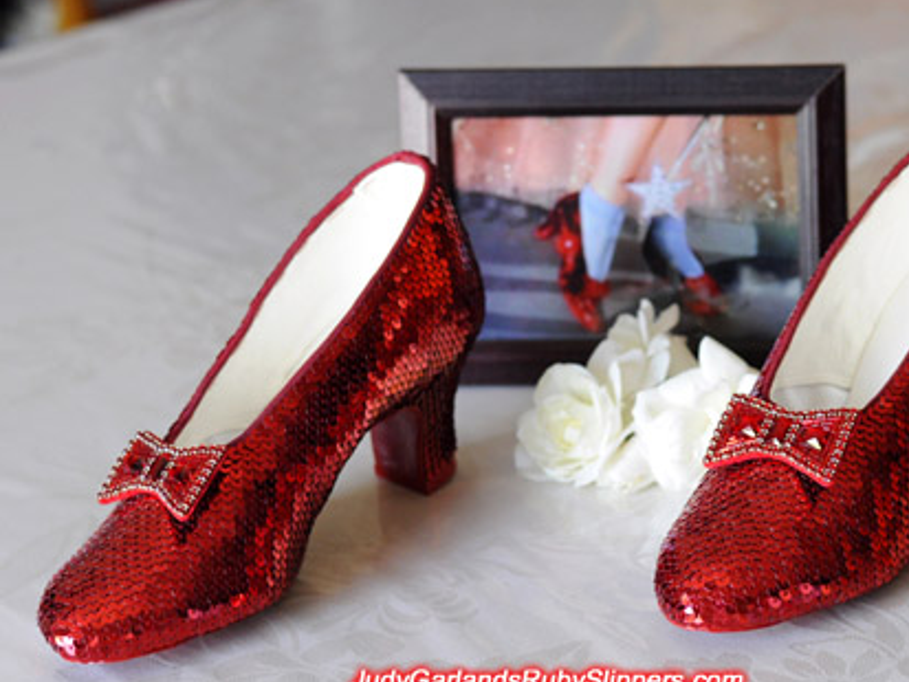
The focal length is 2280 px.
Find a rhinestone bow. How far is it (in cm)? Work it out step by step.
Pixel: (782, 436)
Edge pixels: (716, 432), (846, 441)
Apparent size = √((846 - 716)² + (441 - 432)²) = 130 px
Physical size ≈ 4.8 cm
Distance from the camera = focal length · physical size / apparent size = 2280 · 4.8 / 130 = 84.2 cm
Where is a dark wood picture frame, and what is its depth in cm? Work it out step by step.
Pixel: (637, 100)
Edge pixels: (408, 148), (844, 135)
Apparent size = √((844 - 408)² + (148 - 135)²) = 436 px
Physical size ≈ 20.0 cm
Distance from the camera = focal length · physical size / apparent size = 2280 · 20.0 / 436 = 104.6 cm
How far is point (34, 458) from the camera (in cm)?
101.6
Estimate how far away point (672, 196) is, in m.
1.051
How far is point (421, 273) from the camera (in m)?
0.922
